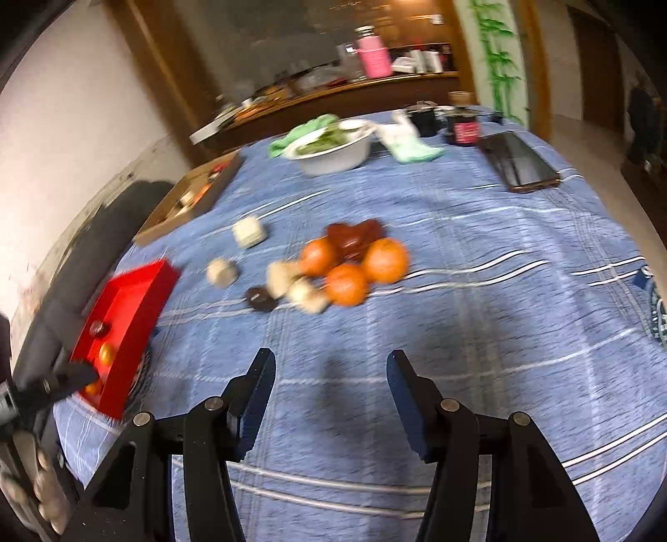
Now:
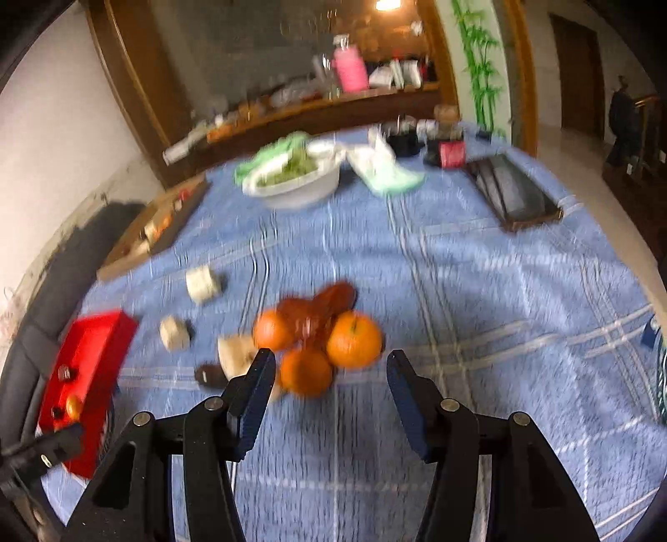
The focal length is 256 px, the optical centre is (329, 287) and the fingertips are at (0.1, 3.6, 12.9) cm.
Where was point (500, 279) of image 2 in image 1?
[504, 223]
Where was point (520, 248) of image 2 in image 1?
[522, 202]
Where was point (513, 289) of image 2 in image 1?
[514, 229]
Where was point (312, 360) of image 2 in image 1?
[351, 275]
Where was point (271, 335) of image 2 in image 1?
[316, 259]
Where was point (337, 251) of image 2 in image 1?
[368, 202]
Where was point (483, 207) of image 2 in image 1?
[493, 174]
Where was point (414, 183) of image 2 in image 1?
[434, 154]
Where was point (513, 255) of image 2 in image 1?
[515, 206]
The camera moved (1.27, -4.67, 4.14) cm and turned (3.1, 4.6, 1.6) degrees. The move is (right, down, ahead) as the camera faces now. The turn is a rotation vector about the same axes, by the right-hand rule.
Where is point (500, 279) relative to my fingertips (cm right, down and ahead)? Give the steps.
Same point in image 1: (504, 223)
Lens distortion: too large to triangulate
Depth by eye ≈ 16.2 cm
Right of the camera ≈ 12.8 cm
Down from the camera ≈ -0.6 cm
Offset = (right, down, depth) - fingertips = (12.8, -0.6, 16.2) - (0.1, 3.6, 12.9) = (12.7, -4.2, 3.3) cm
If I closed now, would that point be between the fingertips? no
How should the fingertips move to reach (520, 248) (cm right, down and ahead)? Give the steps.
Same point in image 1: (522, 202)
Lens distortion: too large to triangulate
Depth by eye ≈ 15.9 cm
Right of the camera ≈ 15.1 cm
Down from the camera ≈ -3.1 cm
Offset = (right, down, depth) - fingertips = (15.1, -3.1, 15.9) - (0.1, 3.6, 12.9) = (15.0, -6.7, 3.0) cm
If I closed now, would that point be between the fingertips? no
